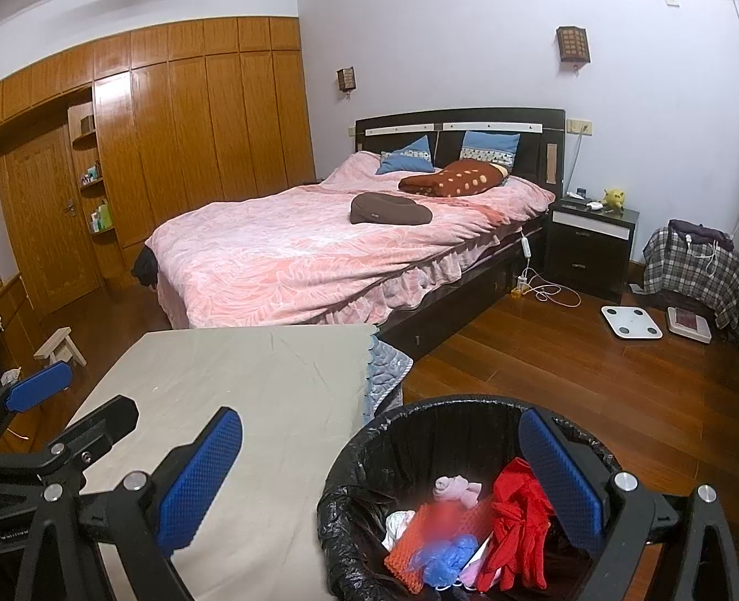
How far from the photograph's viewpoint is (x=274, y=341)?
0.624 metres

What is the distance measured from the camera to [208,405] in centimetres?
47.9

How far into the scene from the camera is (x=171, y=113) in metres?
2.424

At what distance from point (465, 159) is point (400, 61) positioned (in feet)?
3.919

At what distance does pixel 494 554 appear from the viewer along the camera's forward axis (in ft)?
0.880

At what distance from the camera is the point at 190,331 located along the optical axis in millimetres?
698

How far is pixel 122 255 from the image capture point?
8.359 feet

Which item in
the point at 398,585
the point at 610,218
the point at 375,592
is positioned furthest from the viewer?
the point at 610,218

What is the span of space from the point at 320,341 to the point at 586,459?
560mm

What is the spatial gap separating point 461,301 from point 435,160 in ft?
4.656

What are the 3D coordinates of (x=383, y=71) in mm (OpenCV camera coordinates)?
(99, -2000, 2463)

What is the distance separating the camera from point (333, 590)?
21.8cm

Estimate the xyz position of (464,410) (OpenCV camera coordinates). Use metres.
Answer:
(0.125, 0.145, 0.420)

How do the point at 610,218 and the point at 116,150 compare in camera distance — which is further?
the point at 116,150

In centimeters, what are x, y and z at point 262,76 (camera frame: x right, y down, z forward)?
(-113.9, -237.0, 287.5)

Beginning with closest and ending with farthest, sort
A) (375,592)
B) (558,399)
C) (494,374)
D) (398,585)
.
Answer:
(375,592) → (398,585) → (558,399) → (494,374)

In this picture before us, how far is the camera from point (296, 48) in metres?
2.972

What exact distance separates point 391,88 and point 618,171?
75.64 inches

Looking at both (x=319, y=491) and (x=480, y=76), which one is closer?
(x=319, y=491)

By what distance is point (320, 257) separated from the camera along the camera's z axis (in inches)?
39.33

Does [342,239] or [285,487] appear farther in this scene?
[342,239]

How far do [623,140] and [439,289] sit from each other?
1.488 meters

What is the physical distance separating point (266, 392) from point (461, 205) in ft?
4.097
